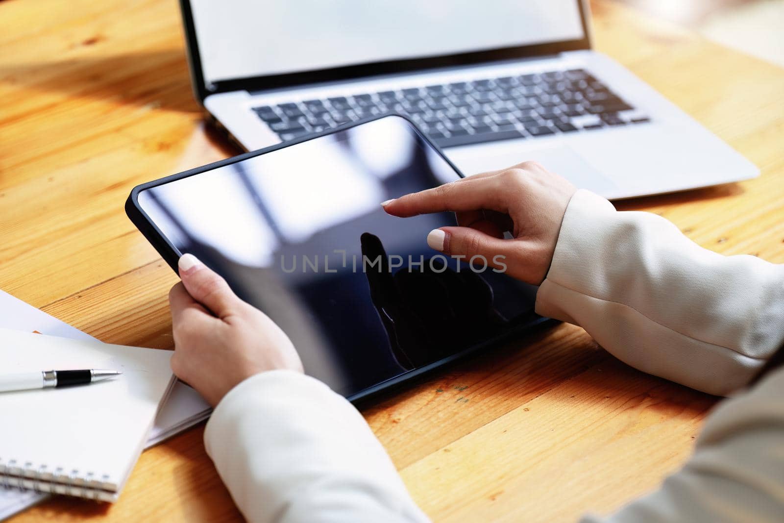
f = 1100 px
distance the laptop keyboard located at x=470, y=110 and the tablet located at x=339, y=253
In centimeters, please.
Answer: 21cm
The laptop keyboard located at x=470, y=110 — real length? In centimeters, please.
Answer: 27cm
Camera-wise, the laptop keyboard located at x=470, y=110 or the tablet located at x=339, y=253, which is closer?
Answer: The tablet
